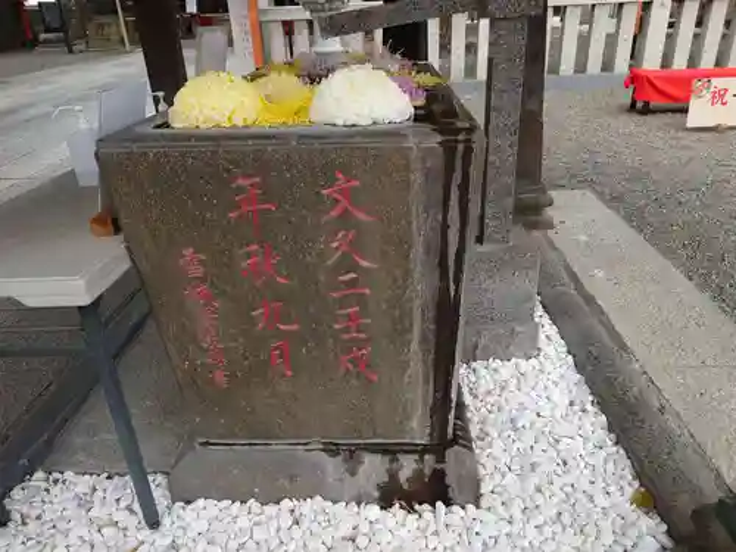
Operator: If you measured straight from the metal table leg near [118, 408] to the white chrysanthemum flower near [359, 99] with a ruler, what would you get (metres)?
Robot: Just about 0.90m.
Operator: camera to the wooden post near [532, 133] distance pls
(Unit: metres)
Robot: The wooden post near [532, 133] sits about 2.77m away.
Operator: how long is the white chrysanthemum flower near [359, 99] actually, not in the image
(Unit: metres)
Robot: It comes to about 0.21m.
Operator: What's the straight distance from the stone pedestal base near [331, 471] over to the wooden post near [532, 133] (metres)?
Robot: roughly 1.20m
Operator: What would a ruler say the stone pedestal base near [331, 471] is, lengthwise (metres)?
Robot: It comes to about 0.78m.
